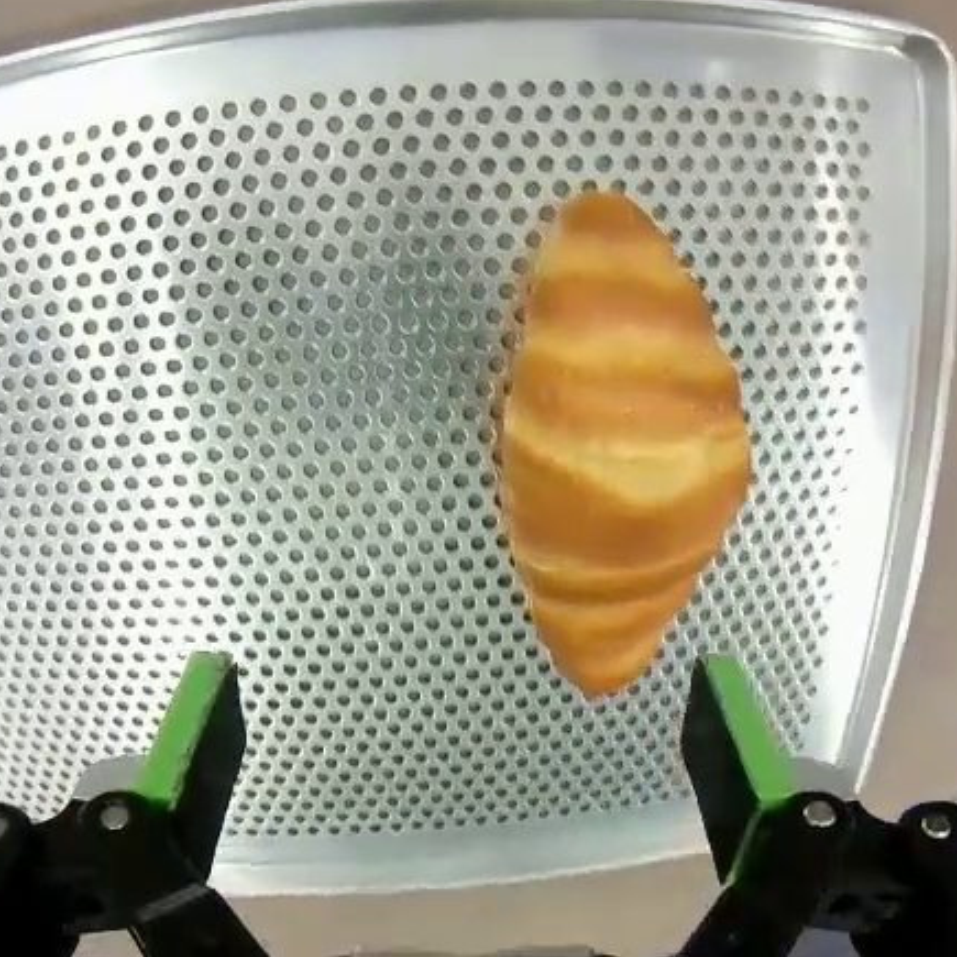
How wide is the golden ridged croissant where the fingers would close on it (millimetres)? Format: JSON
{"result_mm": 65}

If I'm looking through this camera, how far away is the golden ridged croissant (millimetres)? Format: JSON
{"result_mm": 188}

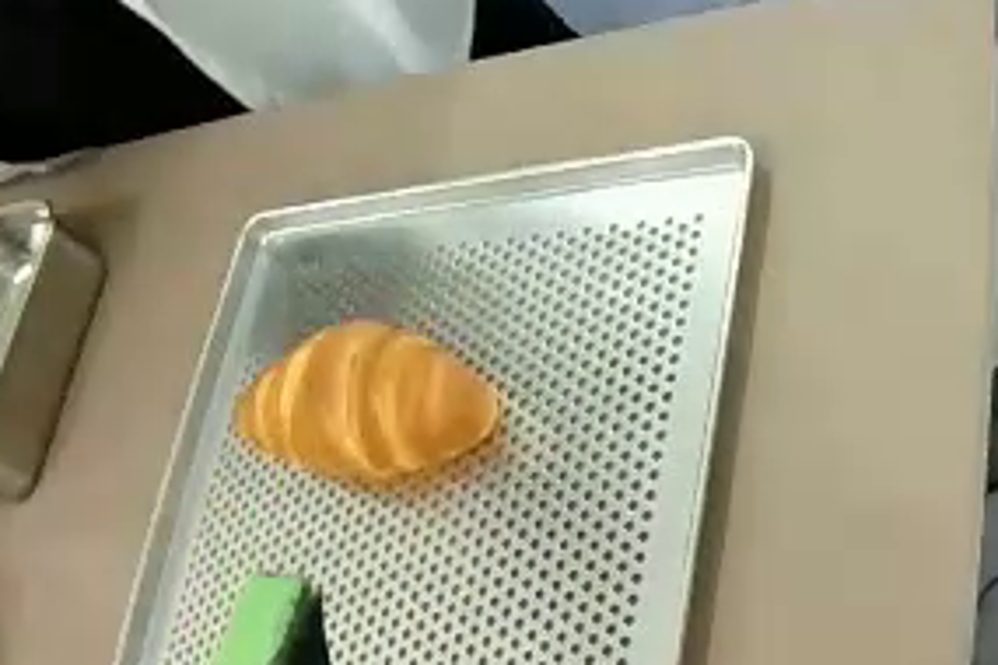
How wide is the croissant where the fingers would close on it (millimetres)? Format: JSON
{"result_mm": 68}

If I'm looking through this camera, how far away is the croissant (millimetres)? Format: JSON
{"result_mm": 513}

